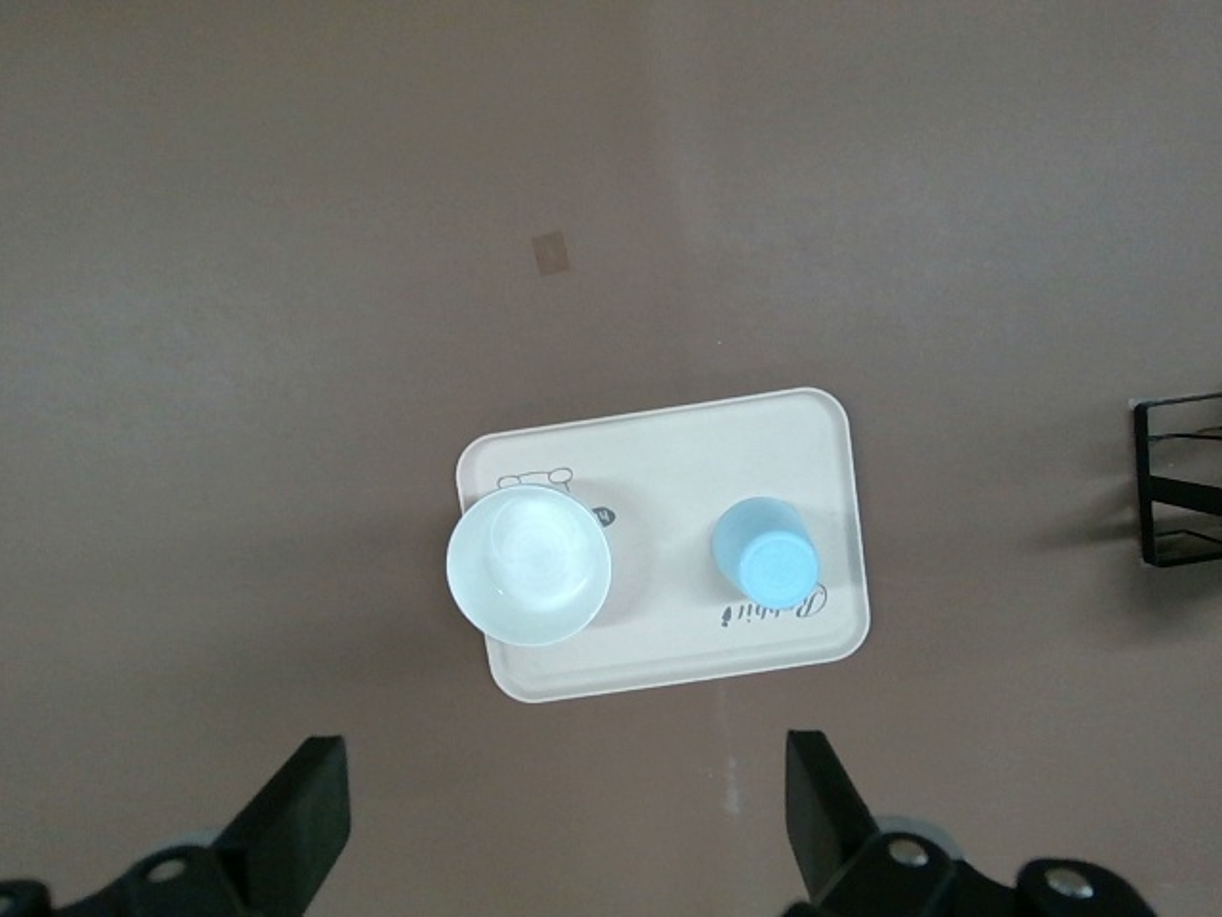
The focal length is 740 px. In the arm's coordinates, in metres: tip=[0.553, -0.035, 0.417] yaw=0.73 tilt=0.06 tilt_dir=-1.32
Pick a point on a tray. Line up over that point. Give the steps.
Tray: at (655, 472)
Spot straight below the gripper: (619, 470)
Offset right in the picture ≈ 0.029 m
Offset up in the picture ≈ -0.002 m
Picture right, in the arm's axes = (cos(yaw), sin(yaw)) = (cos(0.73), sin(0.73)) = (0.745, 0.667)
Picture up, in the arm's axes = (-sin(yaw), cos(yaw)) = (-0.667, 0.745)
Move = offset right × picture right + offset up × picture up = 0.029 × (0.745, 0.667) + (-0.002) × (-0.667, 0.745) = (0.023, 0.018) m
New position = tip + move = (0.553, -0.035) + (0.023, 0.018) = (0.576, -0.017) m
Distance to move = √(0.023² + 0.018²) = 0.029 m
Lined up before moving (within 0.02 m)? 0.029 ≥ 0.02, so no
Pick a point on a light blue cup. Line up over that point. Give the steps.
Light blue cup: at (766, 554)
Spot straight below the gripper: (619, 470)
Offset right in the picture ≈ 0.101 m
Offset up in the picture ≈ -0.046 m
Picture right, in the arm's axes = (cos(yaw), sin(yaw)) = (cos(0.73), sin(0.73)) = (0.745, 0.667)
Picture up, in the arm's axes = (-sin(yaw), cos(yaw)) = (-0.667, 0.745)
Move = offset right × picture right + offset up × picture up = 0.101 × (0.745, 0.667) + (-0.046) × (-0.667, 0.745) = (0.106, 0.033) m
New position = tip + move = (0.553, -0.035) + (0.106, 0.033) = (0.659, -0.002) m
Distance to move = √(0.106² + 0.033²) = 0.111 m
Lined up before moving (within 0.02 m)? 0.111 ≥ 0.02, so no
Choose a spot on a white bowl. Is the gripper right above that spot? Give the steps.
White bowl: at (527, 558)
Spot straight below the gripper: (619, 470)
Offset right in the picture ≈ -0.071 m
Offset up in the picture ≈ -0.066 m
Picture right, in the arm's axes = (cos(yaw), sin(yaw)) = (cos(0.73), sin(0.73)) = (0.745, 0.667)
Picture up, in the arm's axes = (-sin(yaw), cos(yaw)) = (-0.667, 0.745)
Move = offset right × picture right + offset up × picture up = -0.071 × (0.745, 0.667) + (-0.066) × (-0.667, 0.745) = (-0.009, -0.097) m
New position = tip + move = (0.553, -0.035) + (-0.009, -0.097) = (0.544, -0.132) m
Distance to move = √((-0.009)² + (-0.097)²) = 0.097 m
Lined up (within 0.02 m)? 0.097 ≥ 0.02, so no
